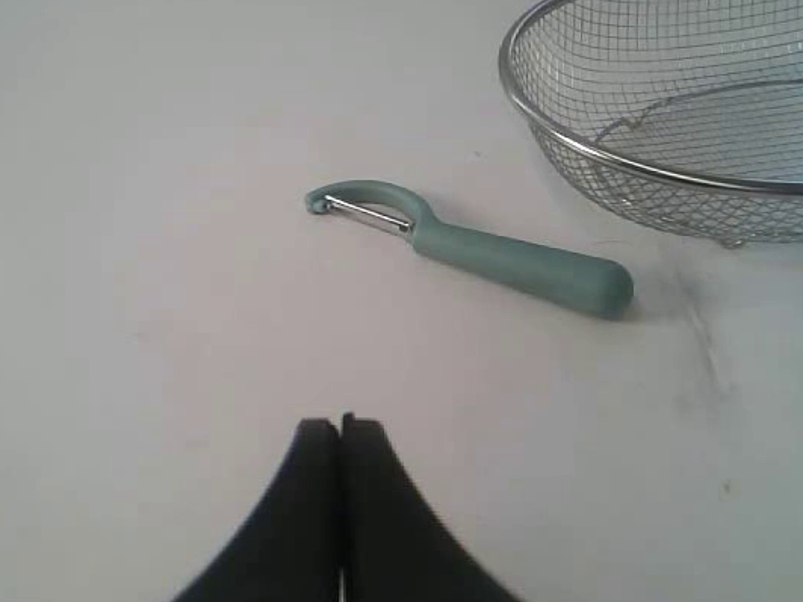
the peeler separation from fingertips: 8.6 inches
